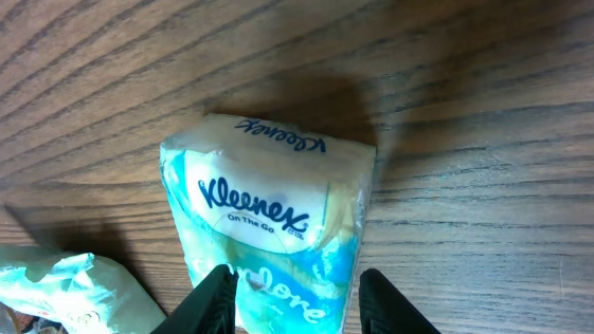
> Say which is nearer to the lens: the spot at pixel (x=178, y=162) or the spot at pixel (x=29, y=134).
spot at pixel (x=178, y=162)
> What's the camera's distance to the spot at pixel (x=157, y=112)? (Unit: m) Just the number.
0.110
> Give the depth of the spot at pixel (x=126, y=104) relative to the camera. (Unit: m) Just the number.
0.112
